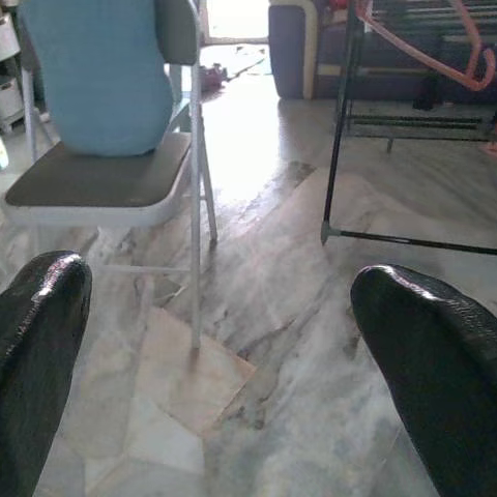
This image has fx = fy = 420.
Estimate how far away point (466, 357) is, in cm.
6.7
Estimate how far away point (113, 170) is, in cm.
86.6
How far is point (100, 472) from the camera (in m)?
0.81
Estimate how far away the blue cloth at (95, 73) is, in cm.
88.5
